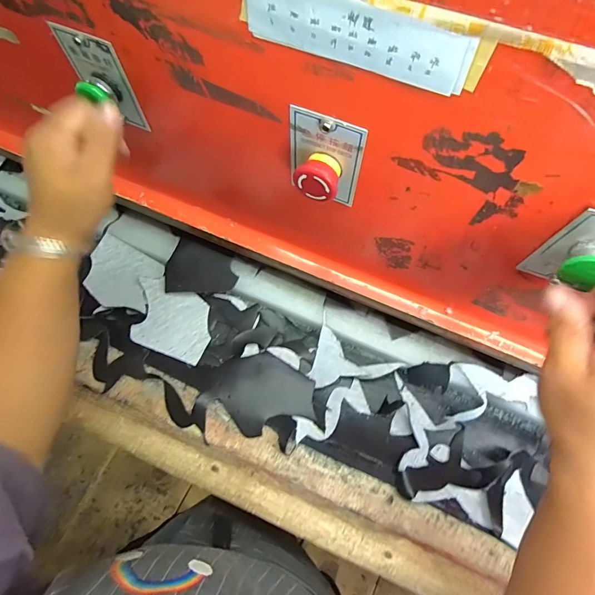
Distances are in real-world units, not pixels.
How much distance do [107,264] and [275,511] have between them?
40.1cm

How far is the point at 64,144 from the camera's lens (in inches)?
10.86

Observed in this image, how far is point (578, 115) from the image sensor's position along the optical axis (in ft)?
0.672

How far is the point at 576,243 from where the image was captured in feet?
0.924

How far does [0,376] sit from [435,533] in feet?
1.503

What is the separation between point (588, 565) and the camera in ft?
0.804

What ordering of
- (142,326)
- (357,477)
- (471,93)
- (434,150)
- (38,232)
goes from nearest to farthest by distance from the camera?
(471,93), (434,150), (38,232), (357,477), (142,326)

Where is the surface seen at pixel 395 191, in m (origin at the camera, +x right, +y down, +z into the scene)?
(0.079, -0.086, 0.313)

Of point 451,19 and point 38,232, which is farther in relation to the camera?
point 38,232

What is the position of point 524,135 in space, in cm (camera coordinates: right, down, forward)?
(13.5, -9.6, 22.9)

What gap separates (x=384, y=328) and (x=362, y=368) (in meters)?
0.060

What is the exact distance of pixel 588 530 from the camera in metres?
0.244

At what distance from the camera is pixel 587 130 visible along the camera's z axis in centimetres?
20.9

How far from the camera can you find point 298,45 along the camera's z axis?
235 mm

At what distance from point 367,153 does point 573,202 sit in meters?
0.141

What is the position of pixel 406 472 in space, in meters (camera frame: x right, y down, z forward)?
(0.126, 0.203, 0.447)

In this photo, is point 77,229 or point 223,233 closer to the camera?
point 77,229

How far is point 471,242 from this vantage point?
0.333 metres

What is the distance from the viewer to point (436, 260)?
38.0 centimetres

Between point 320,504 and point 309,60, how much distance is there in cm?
41.6

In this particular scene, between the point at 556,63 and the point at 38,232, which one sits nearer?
the point at 556,63

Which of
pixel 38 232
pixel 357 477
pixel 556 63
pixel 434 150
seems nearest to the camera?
pixel 556 63

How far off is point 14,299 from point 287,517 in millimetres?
329
